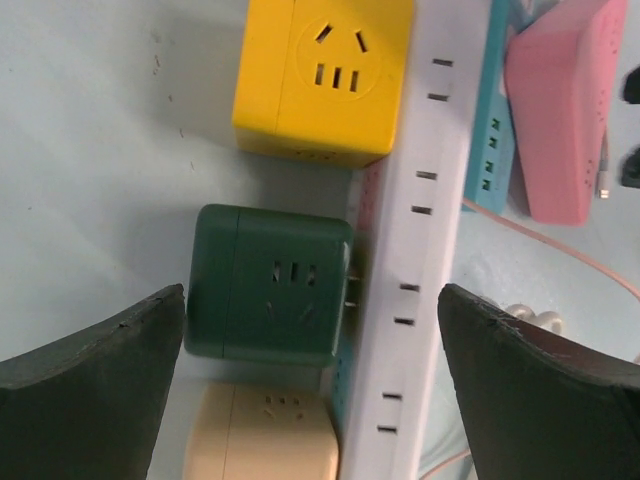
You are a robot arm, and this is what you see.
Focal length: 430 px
<question>Based on this photo, what's the distance between the surface at column 606, row 440 and the surface at column 440, row 143 (inches)? Spell it out.</question>
<answer>Five inches</answer>
<question>Range to the surface at column 375, row 19 (inches)? Spell it out.</question>
<answer>Six inches</answer>
<question>What's the z-distance of the surface at column 440, row 143 from the camera (inches)? Spell it out.</question>
<answer>Six inches</answer>
<question>how far between the surface at column 51, row 33 and the surface at column 375, row 19
[inches] Spell it out.</question>
<answer>Five inches</answer>
<question>Of the surface at column 581, row 21 and the surface at column 412, row 48, which one is farther from the camera?</question>
<answer>The surface at column 581, row 21</answer>
<question>Checking: how far is the surface at column 361, row 120 from my camera right now (inches)? Spell it out.</question>
<answer>Six inches</answer>
<question>From the viewpoint of this shot, is the surface at column 606, row 440 under 1 inch away?</question>
<answer>No</answer>
